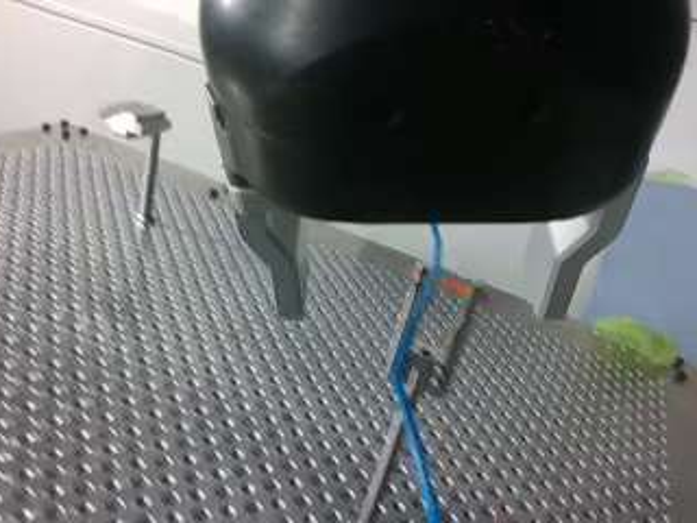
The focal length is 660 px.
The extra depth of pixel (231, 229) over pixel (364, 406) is 0.221 metres.
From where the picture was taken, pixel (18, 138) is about 0.779 metres away.
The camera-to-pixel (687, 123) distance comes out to 1.158 metres.
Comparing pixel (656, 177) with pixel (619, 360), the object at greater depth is pixel (656, 177).
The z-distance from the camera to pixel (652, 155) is 1.192 metres.
